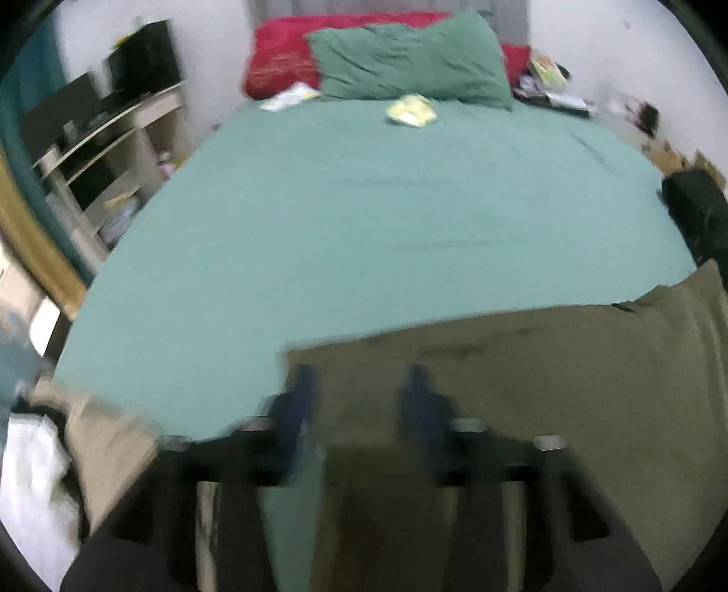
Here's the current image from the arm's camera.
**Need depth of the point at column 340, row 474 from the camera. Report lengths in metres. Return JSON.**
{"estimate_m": 0.15}

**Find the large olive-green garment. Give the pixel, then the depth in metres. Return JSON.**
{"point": [546, 387], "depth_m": 0.16}

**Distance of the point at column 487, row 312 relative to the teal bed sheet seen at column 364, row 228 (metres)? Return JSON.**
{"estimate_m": 0.16}

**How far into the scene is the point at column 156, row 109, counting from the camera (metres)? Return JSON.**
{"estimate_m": 0.85}

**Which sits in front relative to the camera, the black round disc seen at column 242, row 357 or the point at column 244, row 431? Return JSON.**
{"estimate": null}

